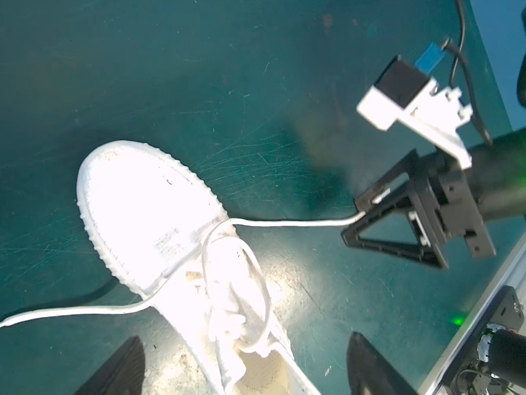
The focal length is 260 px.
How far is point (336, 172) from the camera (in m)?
0.292
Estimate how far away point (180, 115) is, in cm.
22.6
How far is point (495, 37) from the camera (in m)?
0.412
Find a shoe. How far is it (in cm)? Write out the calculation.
Position in the image: (153, 214)
Endpoints: (159, 312), (249, 248)
Size in pixels = √((249 - 159)² + (312 - 248)²) = 110 px
Actual size ≈ 8.0 cm
Depth = focal length × actual size / size in pixels = 260 × 8.0 / 110 = 18.9 cm
